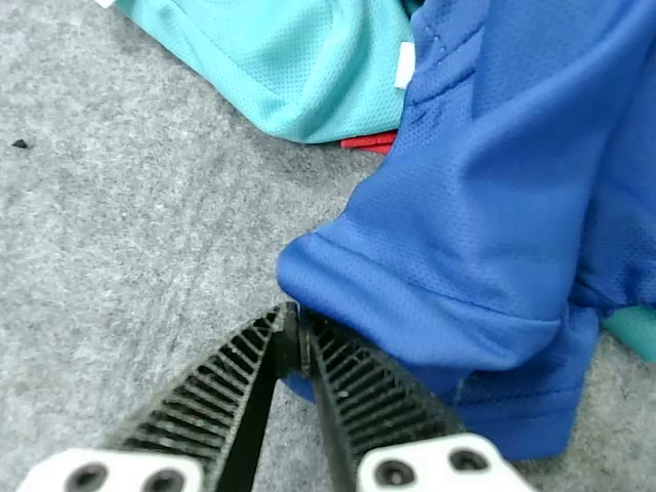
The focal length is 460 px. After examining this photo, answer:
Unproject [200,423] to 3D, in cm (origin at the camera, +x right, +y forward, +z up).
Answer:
(-2.1, 8.5, -3.4)

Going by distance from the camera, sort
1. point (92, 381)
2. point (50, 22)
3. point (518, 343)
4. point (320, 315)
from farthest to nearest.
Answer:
point (50, 22) → point (92, 381) → point (320, 315) → point (518, 343)

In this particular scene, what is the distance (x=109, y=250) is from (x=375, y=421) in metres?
0.11

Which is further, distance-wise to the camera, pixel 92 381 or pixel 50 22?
pixel 50 22

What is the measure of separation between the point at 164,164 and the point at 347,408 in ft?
0.36

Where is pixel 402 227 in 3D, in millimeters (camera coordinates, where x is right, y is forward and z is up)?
(20, 109, 3)

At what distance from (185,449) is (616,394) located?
0.12 meters

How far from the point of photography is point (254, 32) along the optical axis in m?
0.15

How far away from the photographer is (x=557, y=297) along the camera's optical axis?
99 millimetres

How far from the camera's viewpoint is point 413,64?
14.0 centimetres

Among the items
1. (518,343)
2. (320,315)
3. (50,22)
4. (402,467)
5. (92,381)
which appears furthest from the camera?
(50,22)

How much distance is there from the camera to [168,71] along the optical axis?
0.560ft

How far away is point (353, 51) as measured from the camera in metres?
0.14

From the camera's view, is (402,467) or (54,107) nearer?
(402,467)

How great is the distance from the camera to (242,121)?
164 mm

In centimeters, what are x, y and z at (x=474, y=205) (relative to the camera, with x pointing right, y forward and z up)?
(3.3, 9.7, 0.7)

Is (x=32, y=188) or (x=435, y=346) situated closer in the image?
(x=435, y=346)

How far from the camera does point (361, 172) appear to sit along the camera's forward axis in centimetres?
15.6

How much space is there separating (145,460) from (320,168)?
0.11 meters

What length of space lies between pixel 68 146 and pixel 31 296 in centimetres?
5.4

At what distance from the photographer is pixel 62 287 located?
15.5 centimetres

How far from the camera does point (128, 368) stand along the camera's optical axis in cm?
14.7

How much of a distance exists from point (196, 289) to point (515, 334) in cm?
9.7
